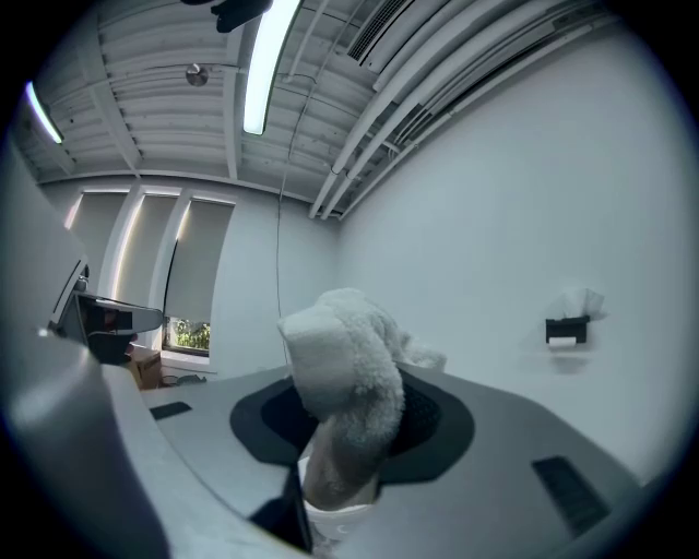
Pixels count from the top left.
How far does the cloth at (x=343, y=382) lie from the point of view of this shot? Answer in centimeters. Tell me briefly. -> 7 centimeters.
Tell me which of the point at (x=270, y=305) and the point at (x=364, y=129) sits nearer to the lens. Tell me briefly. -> The point at (x=364, y=129) is the nearer one.
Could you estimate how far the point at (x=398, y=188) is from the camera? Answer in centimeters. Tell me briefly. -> 132 centimeters from the camera.
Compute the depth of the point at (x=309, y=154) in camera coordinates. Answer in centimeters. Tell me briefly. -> The camera is 156 centimeters from the point at (x=309, y=154).
